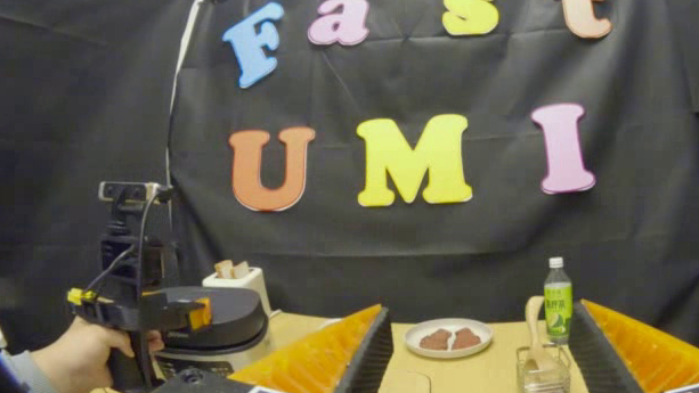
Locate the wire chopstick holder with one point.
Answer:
[544,385]

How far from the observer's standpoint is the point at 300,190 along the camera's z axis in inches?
47.45

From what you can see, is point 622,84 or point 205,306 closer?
point 205,306

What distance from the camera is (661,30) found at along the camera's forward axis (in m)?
0.752

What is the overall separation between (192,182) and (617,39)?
1581 mm

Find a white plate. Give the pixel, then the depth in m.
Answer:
(447, 337), 0.774 m

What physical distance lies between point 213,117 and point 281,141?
12.33 inches

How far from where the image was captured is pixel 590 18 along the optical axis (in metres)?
0.885

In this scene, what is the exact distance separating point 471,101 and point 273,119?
0.682 metres

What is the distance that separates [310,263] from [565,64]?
1.103 meters

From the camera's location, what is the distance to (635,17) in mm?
791

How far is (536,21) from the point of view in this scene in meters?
0.966

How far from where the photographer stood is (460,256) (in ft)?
3.452

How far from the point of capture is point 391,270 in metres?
1.116

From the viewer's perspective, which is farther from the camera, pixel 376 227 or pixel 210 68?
pixel 210 68

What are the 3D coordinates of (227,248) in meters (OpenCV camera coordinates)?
(-0.440, 0.208, 1.224)

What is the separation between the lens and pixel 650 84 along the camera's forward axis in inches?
31.18

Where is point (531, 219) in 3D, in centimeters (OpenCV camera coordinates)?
(52.3, 8.3, 96.3)

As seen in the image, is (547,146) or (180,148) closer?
(547,146)
